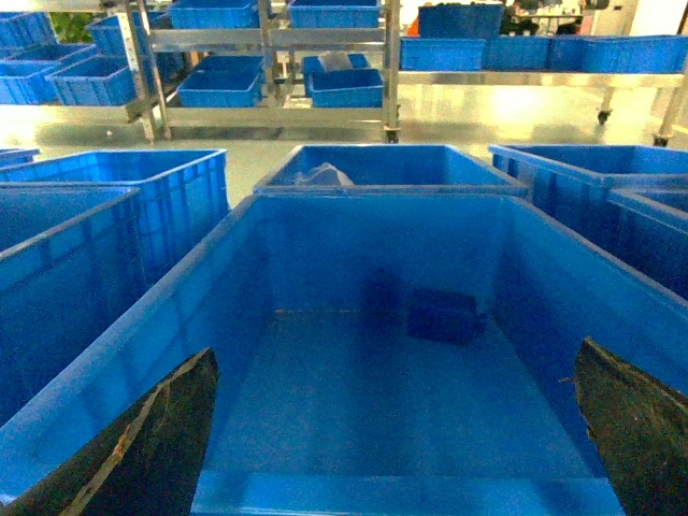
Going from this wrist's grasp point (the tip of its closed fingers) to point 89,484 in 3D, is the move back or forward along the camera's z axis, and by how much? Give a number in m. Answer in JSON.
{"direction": "back", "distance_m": 0.036}

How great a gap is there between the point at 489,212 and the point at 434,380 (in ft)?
0.681

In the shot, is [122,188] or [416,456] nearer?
[416,456]

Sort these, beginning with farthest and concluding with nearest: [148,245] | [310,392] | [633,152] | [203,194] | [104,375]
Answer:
1. [633,152]
2. [203,194]
3. [148,245]
4. [310,392]
5. [104,375]

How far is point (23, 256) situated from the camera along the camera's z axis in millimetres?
346

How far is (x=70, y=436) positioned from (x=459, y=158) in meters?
0.791

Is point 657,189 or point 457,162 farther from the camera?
point 457,162

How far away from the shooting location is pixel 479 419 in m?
0.387

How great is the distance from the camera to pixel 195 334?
30.1 centimetres

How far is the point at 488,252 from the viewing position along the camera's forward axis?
0.524m

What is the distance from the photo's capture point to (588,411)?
0.095 meters

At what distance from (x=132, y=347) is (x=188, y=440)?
0.161 m

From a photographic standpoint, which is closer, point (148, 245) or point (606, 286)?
point (606, 286)

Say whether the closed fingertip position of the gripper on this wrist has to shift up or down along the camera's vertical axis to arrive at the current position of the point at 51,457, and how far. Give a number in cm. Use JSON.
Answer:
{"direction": "down", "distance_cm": 4.6}

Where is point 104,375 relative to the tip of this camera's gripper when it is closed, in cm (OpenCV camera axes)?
(-12.1, 2.6, 9.5)

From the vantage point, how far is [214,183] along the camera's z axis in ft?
2.892

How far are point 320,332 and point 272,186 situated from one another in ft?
0.620

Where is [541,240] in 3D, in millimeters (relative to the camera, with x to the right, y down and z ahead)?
(180, -27, 416)

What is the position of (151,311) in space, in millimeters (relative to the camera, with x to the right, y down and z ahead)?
(-113, 24, 243)

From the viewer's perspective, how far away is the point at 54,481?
0.063 metres

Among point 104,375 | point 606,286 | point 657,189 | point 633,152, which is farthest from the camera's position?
point 633,152

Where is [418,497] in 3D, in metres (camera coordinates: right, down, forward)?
(0.022, 0.079, 0.149)

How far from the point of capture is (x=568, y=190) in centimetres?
62.5

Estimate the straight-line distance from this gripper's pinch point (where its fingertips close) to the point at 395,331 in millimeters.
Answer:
420

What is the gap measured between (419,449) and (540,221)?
0.791 feet

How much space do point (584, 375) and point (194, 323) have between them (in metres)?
0.260

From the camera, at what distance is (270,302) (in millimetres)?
537
